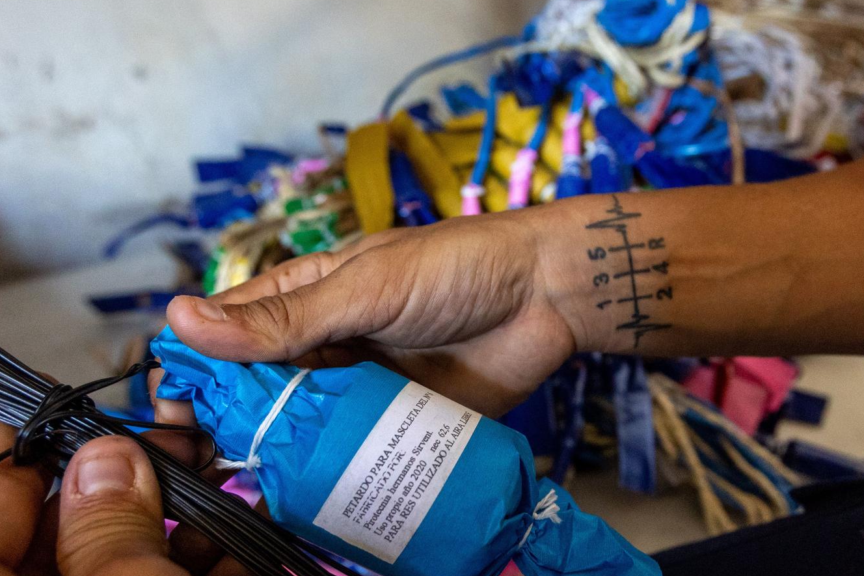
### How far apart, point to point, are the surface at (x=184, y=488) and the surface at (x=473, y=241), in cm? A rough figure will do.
around 14 cm

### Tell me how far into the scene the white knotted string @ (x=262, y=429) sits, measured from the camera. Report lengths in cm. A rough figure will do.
around 27 cm

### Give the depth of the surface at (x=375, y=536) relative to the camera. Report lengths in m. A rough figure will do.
around 0.26 m

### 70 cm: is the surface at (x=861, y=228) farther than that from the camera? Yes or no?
no

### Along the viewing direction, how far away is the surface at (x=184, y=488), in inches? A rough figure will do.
around 10 in

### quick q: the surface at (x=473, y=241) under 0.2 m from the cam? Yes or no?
no

